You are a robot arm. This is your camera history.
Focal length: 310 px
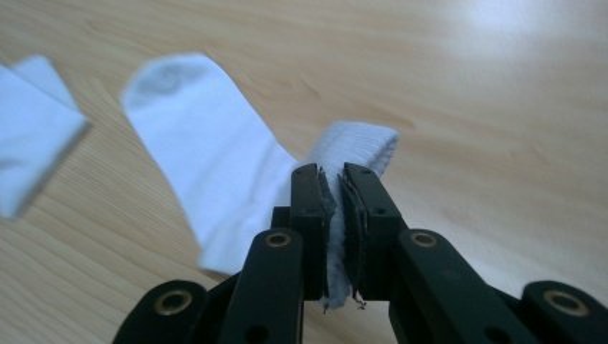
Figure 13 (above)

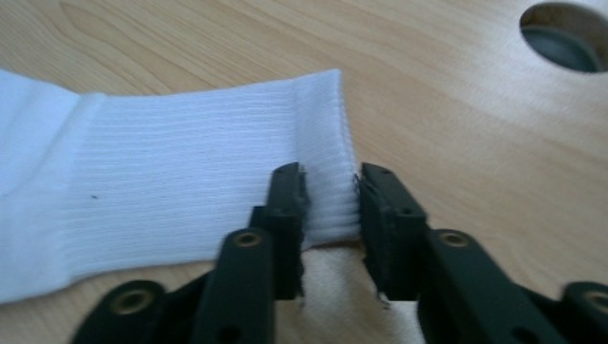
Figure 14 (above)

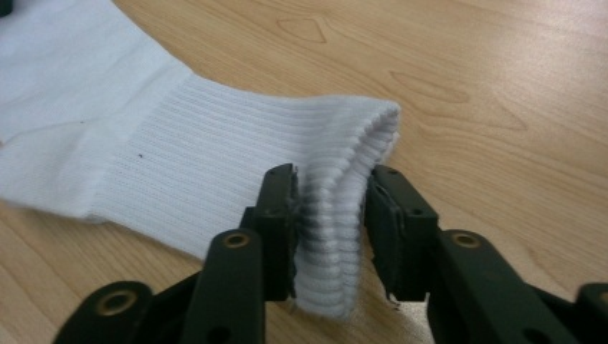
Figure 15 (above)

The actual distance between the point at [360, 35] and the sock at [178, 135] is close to 10.5 cm.
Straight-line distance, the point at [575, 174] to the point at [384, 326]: 9.5 cm.
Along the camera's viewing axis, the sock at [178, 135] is 11.5 cm out.
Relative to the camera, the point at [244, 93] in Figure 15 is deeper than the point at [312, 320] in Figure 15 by 2.2 cm.
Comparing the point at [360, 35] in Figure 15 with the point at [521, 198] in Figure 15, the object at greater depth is the point at [360, 35] in Figure 15.
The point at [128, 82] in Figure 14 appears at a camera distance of 13.9 cm.
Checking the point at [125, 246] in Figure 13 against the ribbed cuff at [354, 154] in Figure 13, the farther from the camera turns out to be the point at [125, 246] in Figure 13.
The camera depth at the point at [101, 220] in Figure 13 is 21.8 cm.
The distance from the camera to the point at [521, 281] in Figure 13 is 17.3 cm.
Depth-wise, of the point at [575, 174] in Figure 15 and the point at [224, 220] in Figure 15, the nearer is the point at [224, 220] in Figure 15.
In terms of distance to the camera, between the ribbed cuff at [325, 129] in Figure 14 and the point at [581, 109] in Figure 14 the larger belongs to the point at [581, 109] in Figure 14.
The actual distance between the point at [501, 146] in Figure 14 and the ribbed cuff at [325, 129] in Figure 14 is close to 7.6 cm.
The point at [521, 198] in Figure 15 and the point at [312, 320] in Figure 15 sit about 8.9 cm from each other.
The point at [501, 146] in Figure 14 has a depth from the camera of 12.6 cm.
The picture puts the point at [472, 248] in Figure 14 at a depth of 6.7 cm.
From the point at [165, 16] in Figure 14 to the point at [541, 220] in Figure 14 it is 19.0 cm.
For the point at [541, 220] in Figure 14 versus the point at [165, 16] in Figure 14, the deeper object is the point at [165, 16] in Figure 14.
